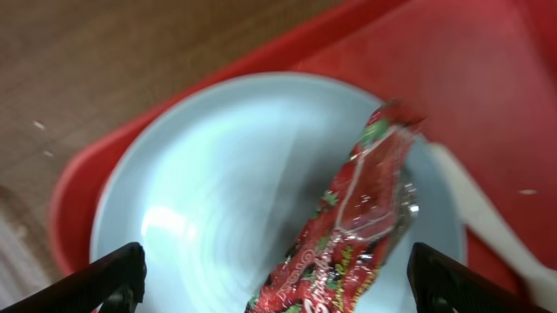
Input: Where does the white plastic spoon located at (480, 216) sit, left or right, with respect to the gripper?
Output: Right.
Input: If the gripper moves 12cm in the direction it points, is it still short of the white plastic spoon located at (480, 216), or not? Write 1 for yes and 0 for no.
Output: 0
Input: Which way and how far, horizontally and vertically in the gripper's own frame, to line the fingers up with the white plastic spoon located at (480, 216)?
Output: Right: 11.5cm, then down: 2.7cm.
